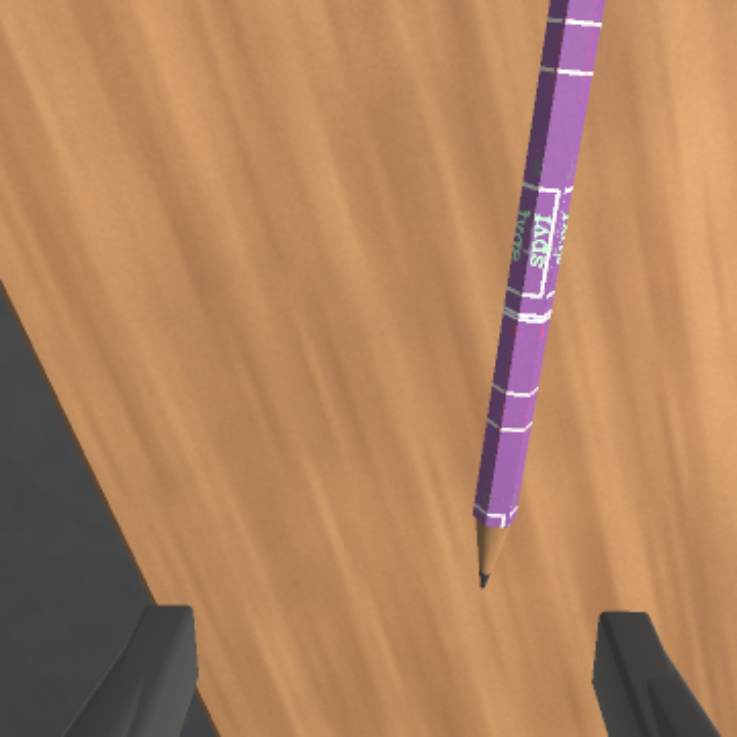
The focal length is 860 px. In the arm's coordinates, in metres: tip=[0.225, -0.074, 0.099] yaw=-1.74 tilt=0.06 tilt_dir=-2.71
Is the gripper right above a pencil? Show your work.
Pencil: at (535, 265)
Where the gripper would land: (390, 529)
Offset right in the image ≈ 0.022 m
Offset up in the image ≈ 0.054 m
Image right, in the arm's axes = (cos(yaw), sin(yaw)) = (cos(-1.74), sin(-1.74)) = (-0.168, -0.986)
Image up, in the arm's axes = (-sin(yaw), cos(yaw)) = (0.986, -0.168)
Move = offset right × image right + offset up × image up = 0.022 × (-0.168, -0.986) + 0.054 × (0.986, -0.168) = (0.050, -0.031) m
Target = tip + move = (0.225, -0.074) + (0.050, -0.031) = (0.275, -0.105) m
Distance to move = √(0.050² + (-0.031)²) = 0.059 m
Lined up (within 0.02 m)? 0.059 ≥ 0.02, so no
